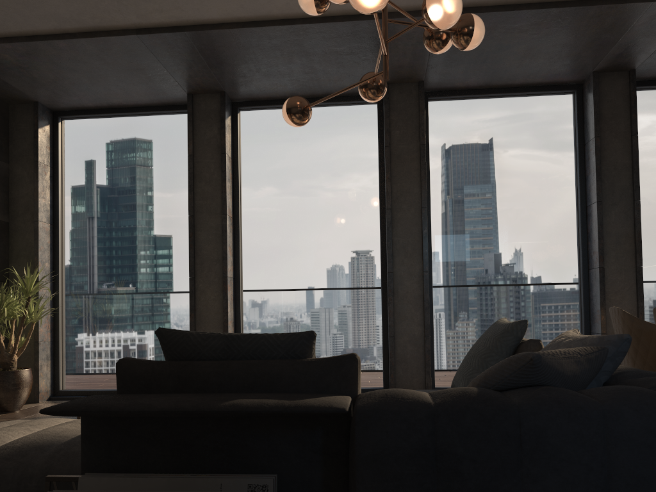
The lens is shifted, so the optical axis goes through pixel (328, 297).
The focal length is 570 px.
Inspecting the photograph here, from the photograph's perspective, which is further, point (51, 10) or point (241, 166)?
point (241, 166)

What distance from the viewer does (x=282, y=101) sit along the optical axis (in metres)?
5.71

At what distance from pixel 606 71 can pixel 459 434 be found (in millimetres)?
4994

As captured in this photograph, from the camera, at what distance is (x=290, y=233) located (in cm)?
570

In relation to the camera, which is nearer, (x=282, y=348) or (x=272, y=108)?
(x=282, y=348)

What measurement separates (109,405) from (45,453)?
0.57 m

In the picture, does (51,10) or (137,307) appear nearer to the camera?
(51,10)

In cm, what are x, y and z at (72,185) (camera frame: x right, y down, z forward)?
(-267, -118, 592)

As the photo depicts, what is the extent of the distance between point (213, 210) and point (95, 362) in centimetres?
202

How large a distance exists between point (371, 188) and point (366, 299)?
43.9 inches

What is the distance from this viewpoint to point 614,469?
141 cm

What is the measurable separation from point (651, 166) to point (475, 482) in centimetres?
512

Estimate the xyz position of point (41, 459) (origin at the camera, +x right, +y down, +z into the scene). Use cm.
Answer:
(-96, 54, 190)

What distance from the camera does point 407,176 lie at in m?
5.35

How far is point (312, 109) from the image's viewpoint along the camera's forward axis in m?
5.72

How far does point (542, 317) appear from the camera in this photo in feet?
17.9

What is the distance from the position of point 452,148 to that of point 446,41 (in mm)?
2266

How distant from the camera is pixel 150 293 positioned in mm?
5815

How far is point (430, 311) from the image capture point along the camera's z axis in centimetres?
551

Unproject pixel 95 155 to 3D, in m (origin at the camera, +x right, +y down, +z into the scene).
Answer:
(-2.43, -1.48, 5.91)

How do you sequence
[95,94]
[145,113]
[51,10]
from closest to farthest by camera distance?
1. [51,10]
2. [95,94]
3. [145,113]

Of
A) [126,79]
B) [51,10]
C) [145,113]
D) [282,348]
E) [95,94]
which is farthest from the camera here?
[145,113]

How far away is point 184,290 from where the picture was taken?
19.0ft
